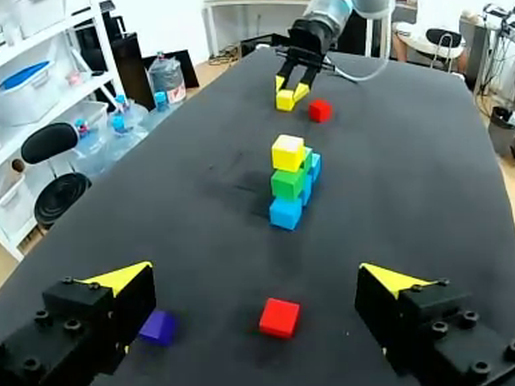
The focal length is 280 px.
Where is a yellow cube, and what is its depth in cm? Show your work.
Position in the image: (287, 151)
Edges: (288, 135), (288, 171)
Size in pixels = 171 − 135 = 36 px
Physical size ≈ 4.3 cm
Distance = focal length × physical size / size in pixels = 280 × 4.3 / 36 = 33.4 cm
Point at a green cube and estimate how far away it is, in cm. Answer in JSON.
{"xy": [287, 184], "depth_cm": 32.4}
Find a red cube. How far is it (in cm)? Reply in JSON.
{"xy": [278, 319], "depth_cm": 22.8}
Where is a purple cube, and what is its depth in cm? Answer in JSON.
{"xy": [156, 329], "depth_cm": 22.6}
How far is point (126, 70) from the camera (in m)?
1.738
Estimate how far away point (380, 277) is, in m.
0.083
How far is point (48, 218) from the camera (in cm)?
93.0
